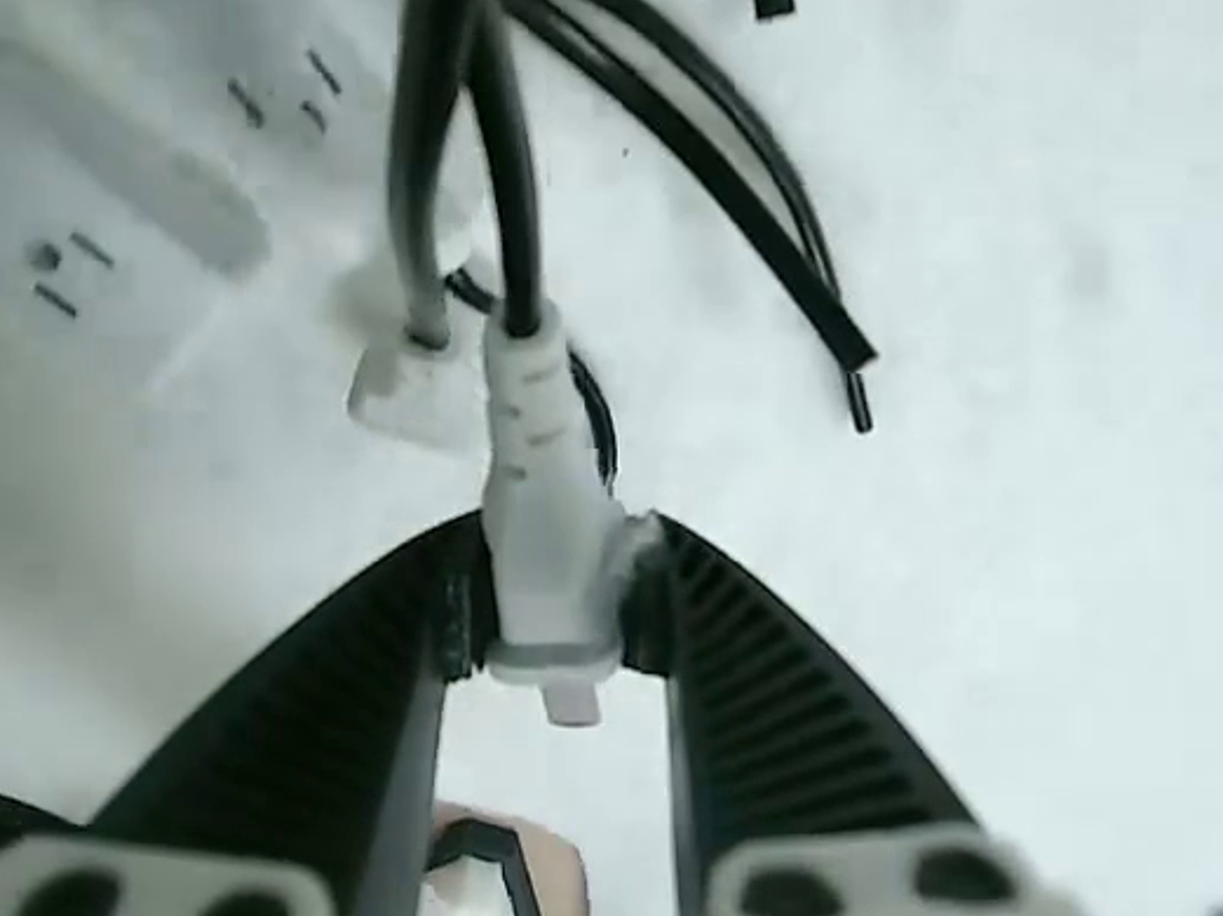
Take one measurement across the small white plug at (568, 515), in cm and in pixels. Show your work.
True span ~ 1.7 cm
Endpoints: (482, 515), (625, 515)
Span in the image = 625 - 482 = 143 px
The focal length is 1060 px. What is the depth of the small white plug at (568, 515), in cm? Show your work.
Distance from the camera = focal length * true span / span in the image = 1060 * 1.7 / 143 = 12.6 cm
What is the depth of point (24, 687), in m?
0.239
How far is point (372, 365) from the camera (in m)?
0.172
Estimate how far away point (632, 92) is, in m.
0.147
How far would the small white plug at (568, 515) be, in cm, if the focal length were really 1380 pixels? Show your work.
Distance from the camera = focal length * true span / span in the image = 1380 * 1.7 / 143 = 16.4 cm
